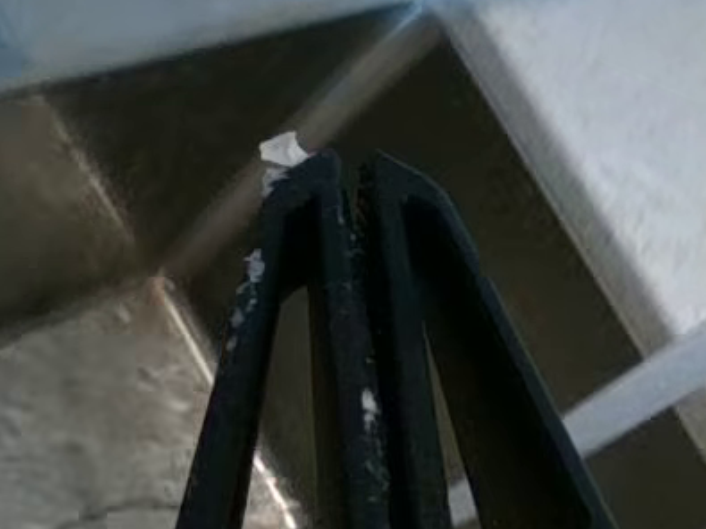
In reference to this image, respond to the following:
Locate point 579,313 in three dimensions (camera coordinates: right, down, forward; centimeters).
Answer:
(8.9, 1.9, 47.2)

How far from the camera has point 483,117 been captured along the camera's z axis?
474mm

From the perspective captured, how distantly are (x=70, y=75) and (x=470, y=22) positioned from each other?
0.181 metres

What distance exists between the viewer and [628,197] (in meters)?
0.467

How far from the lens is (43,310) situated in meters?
0.552

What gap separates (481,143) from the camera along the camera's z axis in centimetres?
47.8

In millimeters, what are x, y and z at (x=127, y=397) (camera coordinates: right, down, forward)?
(-110, 65, 563)

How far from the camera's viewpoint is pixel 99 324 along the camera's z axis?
0.571 meters

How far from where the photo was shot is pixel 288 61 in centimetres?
46.1

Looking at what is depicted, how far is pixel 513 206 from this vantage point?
0.477 m

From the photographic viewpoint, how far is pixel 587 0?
52.6 centimetres

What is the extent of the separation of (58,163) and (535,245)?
19.1 centimetres

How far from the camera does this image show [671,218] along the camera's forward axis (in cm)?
47.5

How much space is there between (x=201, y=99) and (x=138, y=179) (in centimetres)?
5.1

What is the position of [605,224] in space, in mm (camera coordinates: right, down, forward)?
(96, -16, 457)
